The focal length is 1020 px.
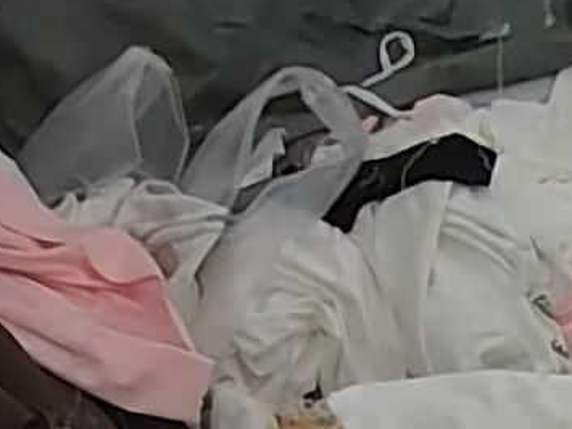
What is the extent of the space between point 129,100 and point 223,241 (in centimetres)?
19.7

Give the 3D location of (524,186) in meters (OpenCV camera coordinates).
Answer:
(0.240, -0.028, 1.022)

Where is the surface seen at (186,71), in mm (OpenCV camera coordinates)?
(-116, -166, 1190)

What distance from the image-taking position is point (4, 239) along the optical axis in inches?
34.29

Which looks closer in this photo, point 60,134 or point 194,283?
point 194,283

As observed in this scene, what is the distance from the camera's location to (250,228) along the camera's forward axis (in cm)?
94.2

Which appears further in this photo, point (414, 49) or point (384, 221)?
point (414, 49)

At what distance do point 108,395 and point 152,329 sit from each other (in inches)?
2.93

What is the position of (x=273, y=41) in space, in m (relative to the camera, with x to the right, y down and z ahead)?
(-0.015, -0.205, 1.212)

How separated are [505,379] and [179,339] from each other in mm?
277

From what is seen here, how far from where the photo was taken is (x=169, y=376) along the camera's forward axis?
0.813m

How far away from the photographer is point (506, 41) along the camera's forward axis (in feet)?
4.393

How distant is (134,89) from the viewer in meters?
1.012

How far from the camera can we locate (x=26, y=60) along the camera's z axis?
42.04 inches

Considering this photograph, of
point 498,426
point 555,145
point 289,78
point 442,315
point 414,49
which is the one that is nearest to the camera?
point 498,426

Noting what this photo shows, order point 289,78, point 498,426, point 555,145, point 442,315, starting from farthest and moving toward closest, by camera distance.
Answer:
point 555,145 > point 289,78 > point 442,315 > point 498,426

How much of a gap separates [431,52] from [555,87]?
0.170m

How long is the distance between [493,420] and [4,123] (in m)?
0.668

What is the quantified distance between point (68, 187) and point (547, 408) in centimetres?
55.8

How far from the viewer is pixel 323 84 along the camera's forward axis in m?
1.012

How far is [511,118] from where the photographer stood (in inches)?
50.46

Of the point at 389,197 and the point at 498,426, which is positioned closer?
the point at 498,426

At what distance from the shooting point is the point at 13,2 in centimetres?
109.0
